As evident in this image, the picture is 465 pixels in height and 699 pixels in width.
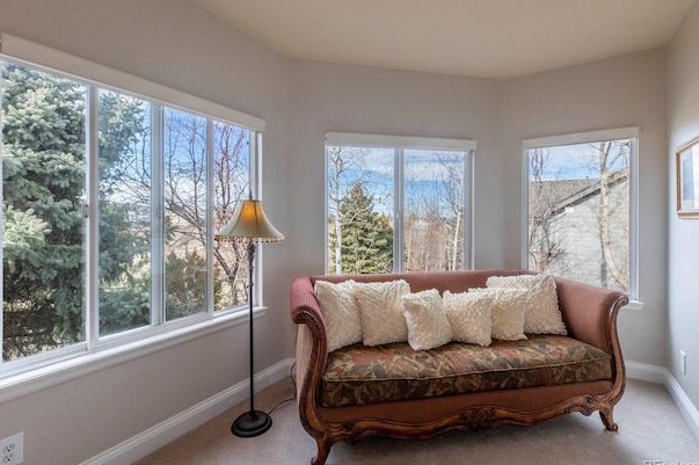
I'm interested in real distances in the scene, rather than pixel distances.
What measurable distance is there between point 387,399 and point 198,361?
1.21 meters

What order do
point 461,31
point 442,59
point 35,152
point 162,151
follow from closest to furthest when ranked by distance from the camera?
point 35,152
point 162,151
point 461,31
point 442,59

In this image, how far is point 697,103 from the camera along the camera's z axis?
2.05 m

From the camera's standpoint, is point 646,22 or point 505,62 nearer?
point 646,22

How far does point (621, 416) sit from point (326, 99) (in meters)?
3.14

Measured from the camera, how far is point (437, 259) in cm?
319

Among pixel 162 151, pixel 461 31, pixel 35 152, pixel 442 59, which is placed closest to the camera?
pixel 35 152

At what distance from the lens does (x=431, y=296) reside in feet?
7.34

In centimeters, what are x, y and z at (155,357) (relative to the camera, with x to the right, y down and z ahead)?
(-109, 70, 189)

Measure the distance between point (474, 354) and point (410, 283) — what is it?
74cm

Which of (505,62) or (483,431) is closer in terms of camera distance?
(483,431)

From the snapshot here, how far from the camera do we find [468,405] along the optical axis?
1844mm

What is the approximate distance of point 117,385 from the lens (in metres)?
1.72

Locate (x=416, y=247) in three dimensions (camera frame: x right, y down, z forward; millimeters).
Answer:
(628, 139, 3136)

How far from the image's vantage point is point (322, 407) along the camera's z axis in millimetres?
1728

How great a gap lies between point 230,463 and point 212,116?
6.73ft

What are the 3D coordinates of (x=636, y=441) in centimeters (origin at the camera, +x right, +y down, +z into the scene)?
(164, 119, 194)

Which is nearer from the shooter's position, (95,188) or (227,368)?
(95,188)

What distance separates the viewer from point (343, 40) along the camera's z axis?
252 cm

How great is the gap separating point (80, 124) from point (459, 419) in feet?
8.09

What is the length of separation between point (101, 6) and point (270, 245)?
1716 mm

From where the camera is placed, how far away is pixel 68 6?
5.00 feet

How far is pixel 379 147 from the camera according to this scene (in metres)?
3.03
